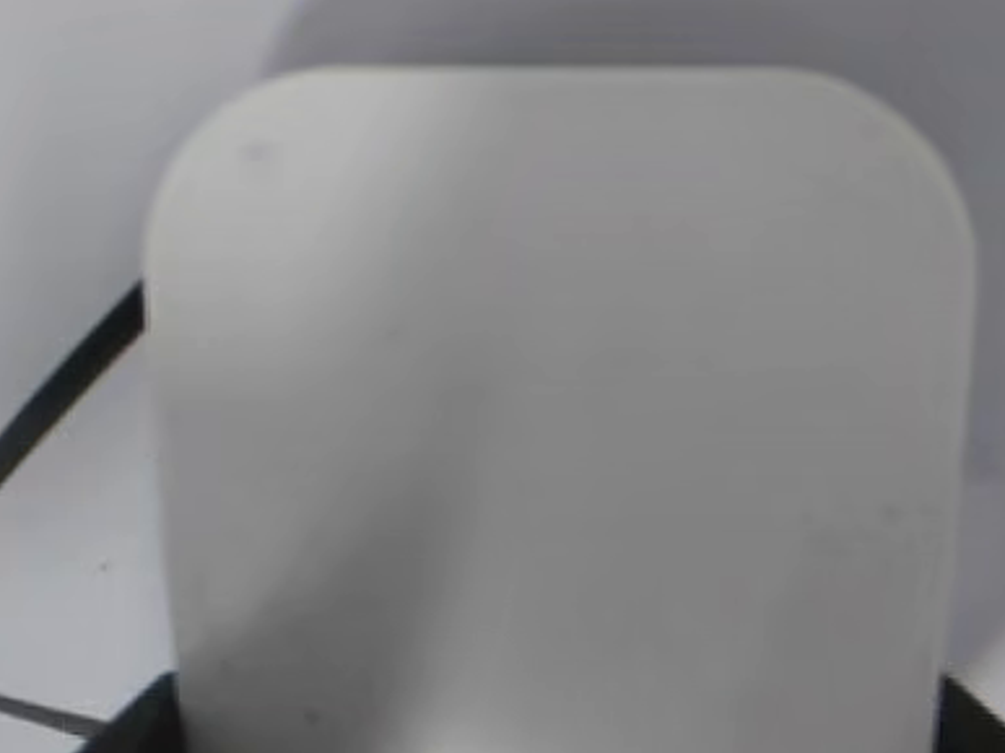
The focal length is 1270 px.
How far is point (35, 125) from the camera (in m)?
0.136
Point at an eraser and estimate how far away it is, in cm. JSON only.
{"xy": [554, 564], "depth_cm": 9.8}
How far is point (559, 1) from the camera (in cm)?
12.5
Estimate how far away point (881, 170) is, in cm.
9.3
